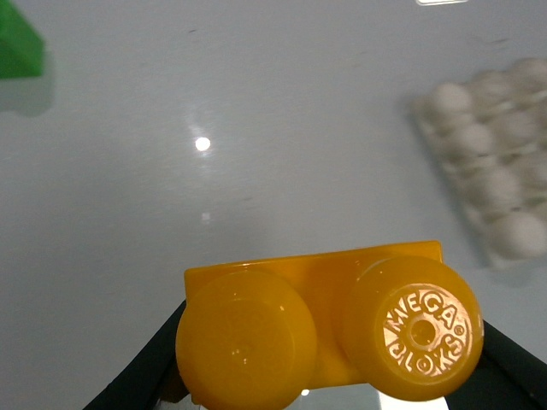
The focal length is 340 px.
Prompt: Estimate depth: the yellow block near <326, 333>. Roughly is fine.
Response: 7 centimeters

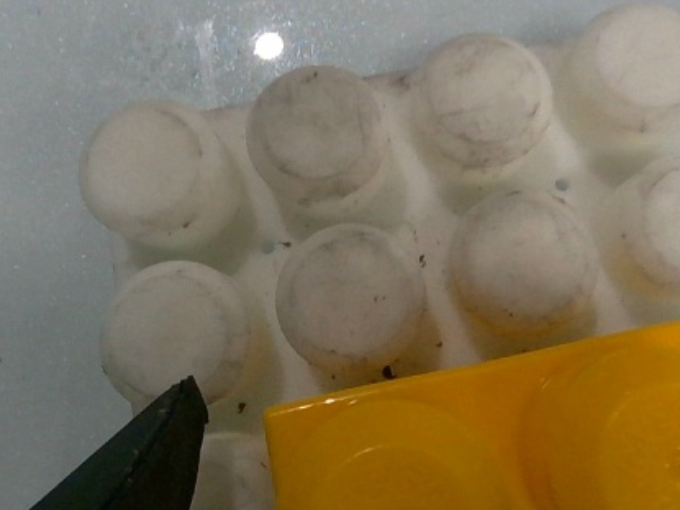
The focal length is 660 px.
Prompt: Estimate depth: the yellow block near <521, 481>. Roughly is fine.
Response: 9 centimeters

